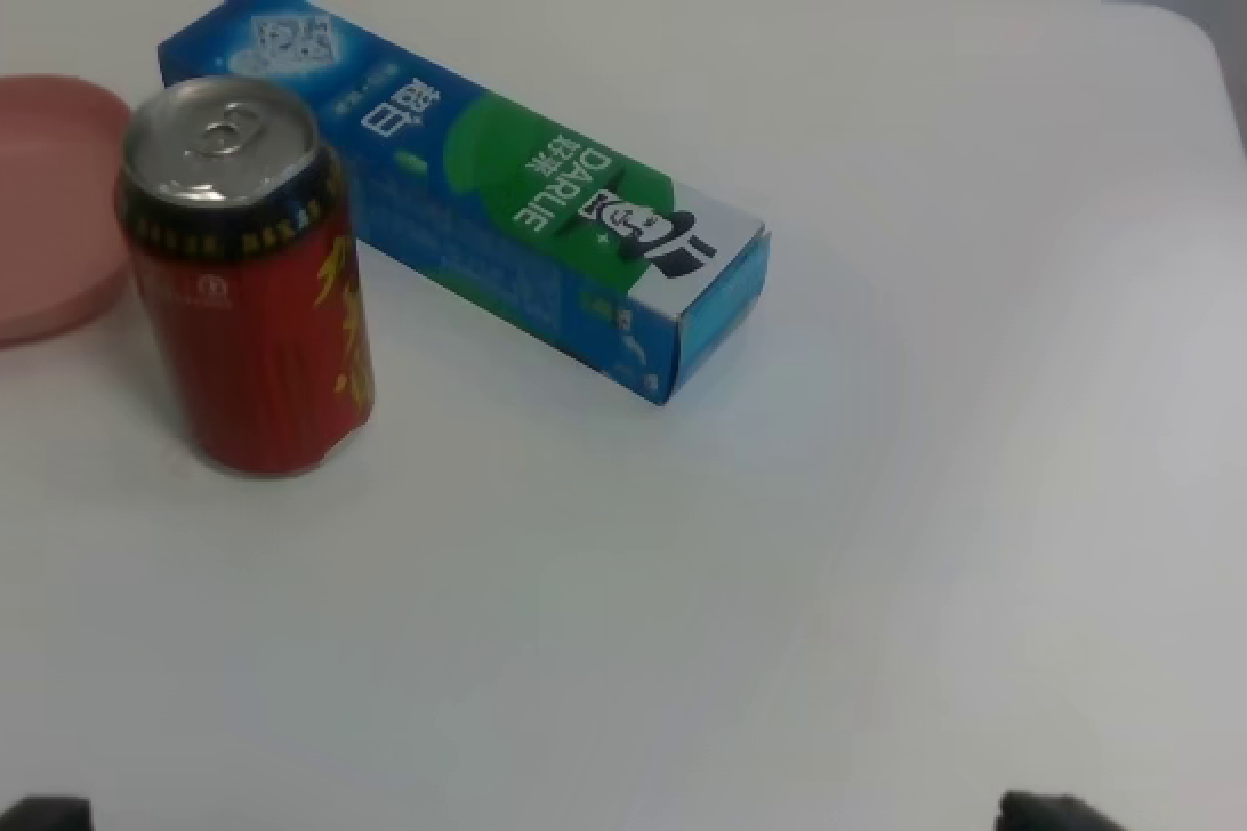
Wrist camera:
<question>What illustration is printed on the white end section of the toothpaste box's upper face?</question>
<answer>It bears an illustration of a smiling person wearing a black top hat and a bow tie.</answer>
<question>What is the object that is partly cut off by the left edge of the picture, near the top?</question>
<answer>It is a shallow, round, pink dish or plate with a raised rim.</answer>
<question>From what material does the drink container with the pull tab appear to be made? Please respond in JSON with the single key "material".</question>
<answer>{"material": "metal"}</answer>
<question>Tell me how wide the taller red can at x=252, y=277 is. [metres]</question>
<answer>Around 0.065 metres across.</answer>
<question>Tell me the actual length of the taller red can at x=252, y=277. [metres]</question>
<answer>About 0.125 metres.</answer>
